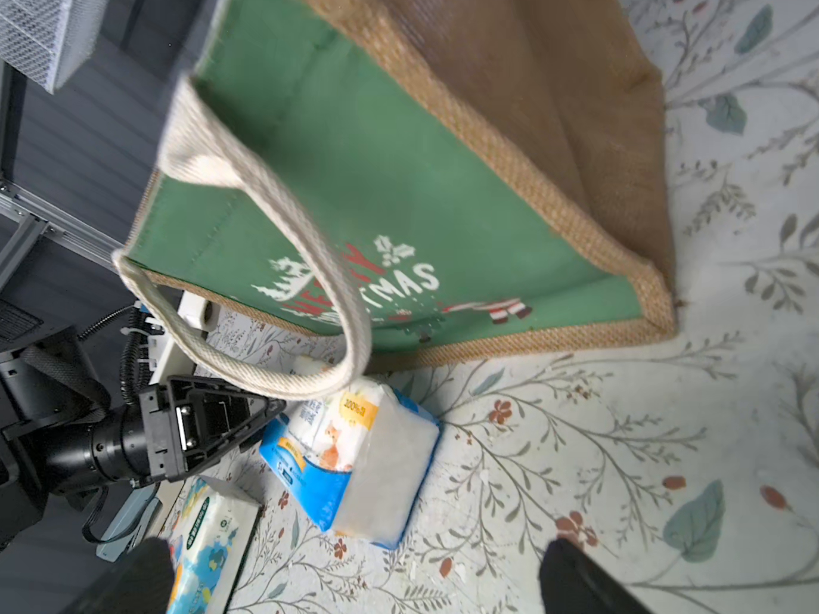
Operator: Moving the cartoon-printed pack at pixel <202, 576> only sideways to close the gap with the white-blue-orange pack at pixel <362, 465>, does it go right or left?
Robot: right
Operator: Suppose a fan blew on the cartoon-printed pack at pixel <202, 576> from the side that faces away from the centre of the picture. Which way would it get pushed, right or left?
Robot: right
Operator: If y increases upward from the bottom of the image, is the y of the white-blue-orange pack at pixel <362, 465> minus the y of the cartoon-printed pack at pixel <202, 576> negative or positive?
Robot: positive
